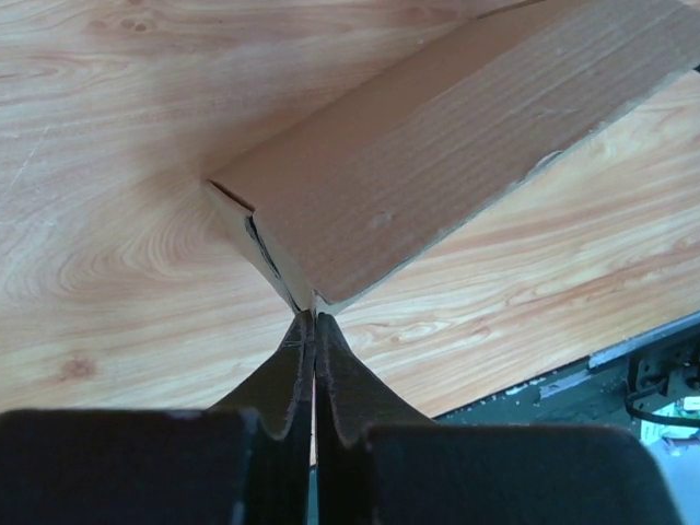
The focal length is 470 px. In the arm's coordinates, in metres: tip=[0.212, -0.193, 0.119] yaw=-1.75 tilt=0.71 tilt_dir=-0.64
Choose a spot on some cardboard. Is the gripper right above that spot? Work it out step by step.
Cardboard: pixel (360, 186)
Spot straight below the gripper: (240, 248)
Gap right in the picture ≈ 0.020 m
Gap up in the picture ≈ 0.041 m
Picture right, in the arm's axes = (cos(yaw), sin(yaw)) = (cos(-1.75), sin(-1.75)) = (-0.178, -0.984)
Picture up, in the arm's axes = (-sin(yaw), cos(yaw)) = (0.984, -0.178)
Move = gap right · picture right + gap up · picture up = 0.020 · (-0.178, -0.984) + 0.041 · (0.984, -0.178) = (0.037, -0.027) m
Target = tip + move = (0.212, -0.193) + (0.037, -0.027) = (0.249, -0.220) m
Length of the move = √(0.037² + (-0.027)²) = 0.046 m
Lined up (within 0.02 m)? 0.046 ≥ 0.02, so no
